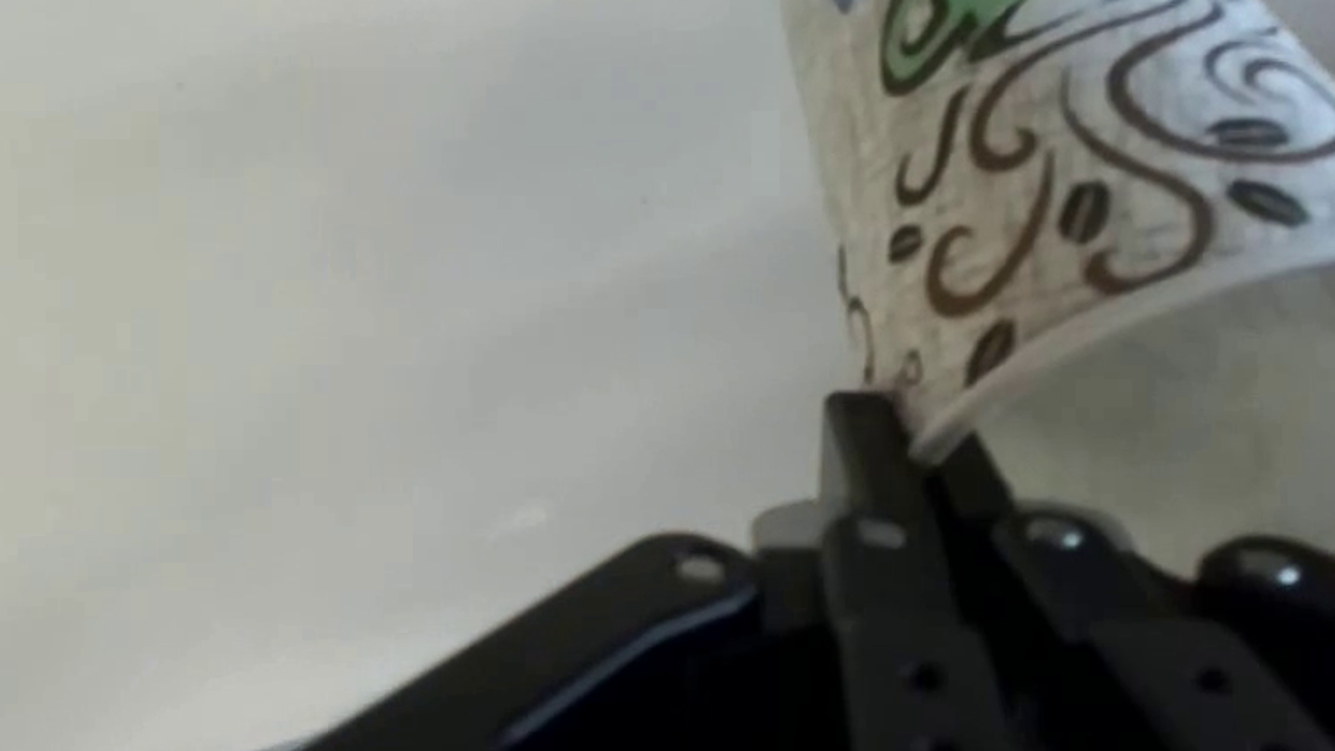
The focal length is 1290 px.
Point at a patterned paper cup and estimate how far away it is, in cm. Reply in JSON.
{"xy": [1175, 289], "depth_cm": 12.7}
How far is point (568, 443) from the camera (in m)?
0.349
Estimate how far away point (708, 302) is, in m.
0.332
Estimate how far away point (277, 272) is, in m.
0.289
